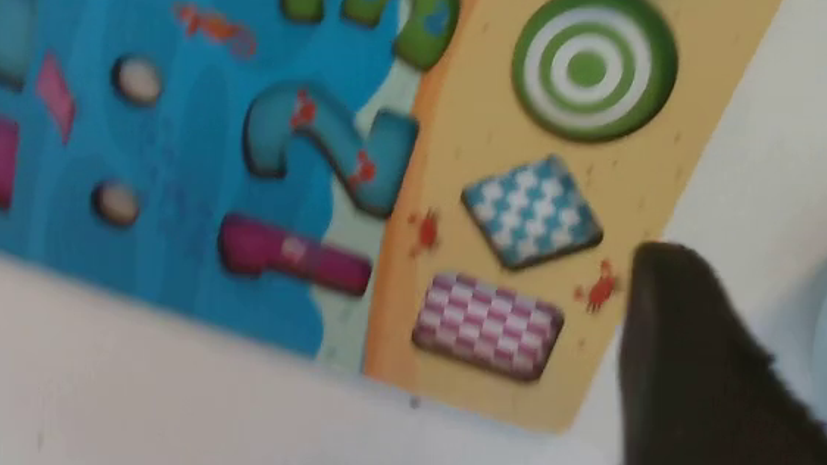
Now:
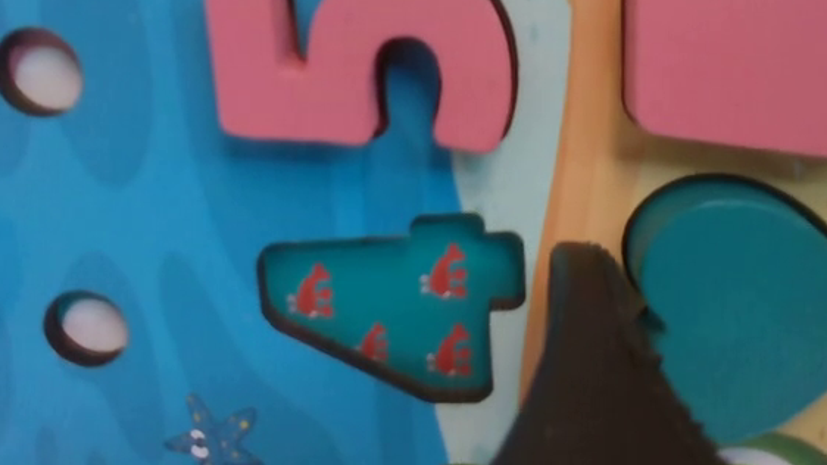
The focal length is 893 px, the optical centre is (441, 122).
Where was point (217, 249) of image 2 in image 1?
out of view
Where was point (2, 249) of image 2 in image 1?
out of view
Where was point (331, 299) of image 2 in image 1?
out of view
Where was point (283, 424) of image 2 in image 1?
out of view
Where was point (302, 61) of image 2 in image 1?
out of view
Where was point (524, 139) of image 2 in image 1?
out of view
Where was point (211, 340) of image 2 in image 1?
out of view
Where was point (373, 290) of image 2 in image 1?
out of view
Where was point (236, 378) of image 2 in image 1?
out of view
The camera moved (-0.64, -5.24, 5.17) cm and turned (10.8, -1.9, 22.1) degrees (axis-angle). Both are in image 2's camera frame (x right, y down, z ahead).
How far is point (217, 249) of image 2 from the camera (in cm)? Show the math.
Same point in image 1: out of view, so can't triangulate
Depth by eye ≈ 12.7 cm
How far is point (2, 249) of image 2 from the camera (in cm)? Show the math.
Same point in image 1: out of view, so can't triangulate
Depth by eye ≈ 12.9 cm
